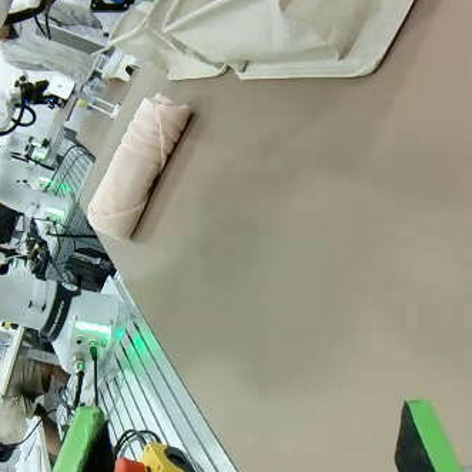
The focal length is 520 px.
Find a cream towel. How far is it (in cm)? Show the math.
Location: (117, 206)
Edges: (104, 233), (169, 100)
Apparent size = √((169 − 104)² + (233 − 100)²) = 148 px
Real size ≈ 21.3 cm
Distance = focal length × real size ÷ apparent size = 520 × 21.3 ÷ 148 = 74.8 cm
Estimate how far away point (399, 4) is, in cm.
38.0
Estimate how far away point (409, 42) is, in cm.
37.3
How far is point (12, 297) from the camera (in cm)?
94.8
